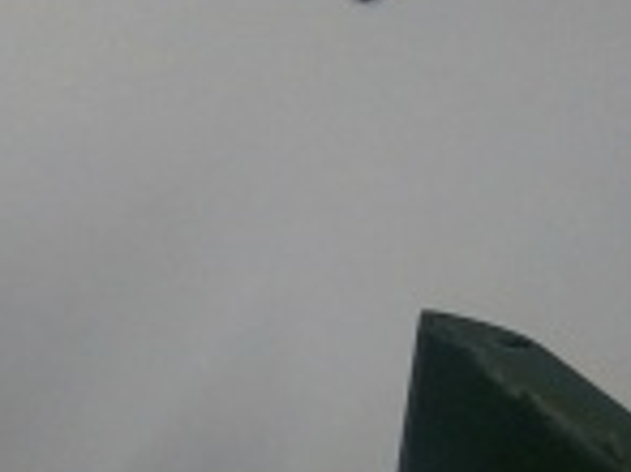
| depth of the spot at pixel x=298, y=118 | 24 centimetres |
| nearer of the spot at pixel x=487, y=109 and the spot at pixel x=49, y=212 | The spot at pixel x=49, y=212 |
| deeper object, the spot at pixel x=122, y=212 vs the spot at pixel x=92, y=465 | The spot at pixel x=122, y=212 |
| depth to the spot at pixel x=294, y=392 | 19 centimetres |
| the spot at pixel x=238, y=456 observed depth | 18 centimetres |
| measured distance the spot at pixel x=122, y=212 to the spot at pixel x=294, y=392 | 6 centimetres |
